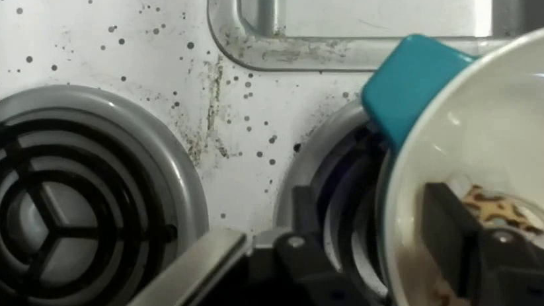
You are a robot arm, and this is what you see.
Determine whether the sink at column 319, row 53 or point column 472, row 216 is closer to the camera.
point column 472, row 216
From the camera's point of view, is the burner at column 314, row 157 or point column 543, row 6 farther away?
point column 543, row 6
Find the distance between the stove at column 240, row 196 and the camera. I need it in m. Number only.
0.248
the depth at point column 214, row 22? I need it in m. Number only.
0.248
